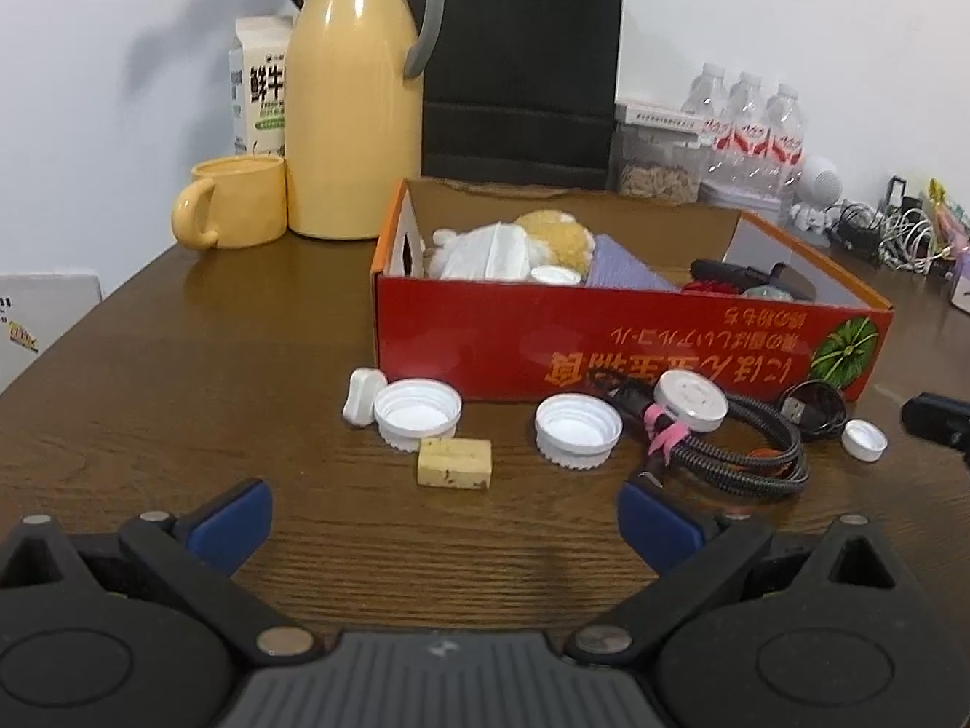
**Question:** Assuming the lens faces south, is the yellow mug east or west of the small white cap at (866, 440)?
**Answer:** East

**Question:** If you had to point to where the yellow mug isn't, would you point right or left of centre?
**Answer:** Right

**Question:** When packing a bag, which of the yellow mug or the yellow block at (455, 464) is the bulkier item to fit in?
**Answer:** The yellow mug

**Question:** If a function returns true when its first argument is farther from the camera, does `check(the yellow jug, the white puck)` return true?
**Answer:** Yes

**Question:** Which one would leave less free room on a small plate if set down on it, the yellow block at (455, 464) or the yellow jug?
**Answer:** The yellow jug

**Question:** Suppose someone pokes the white puck so it slides right in the picture; does it go away from the centre or toward the centre of the frame?
**Answer:** Away from the centre

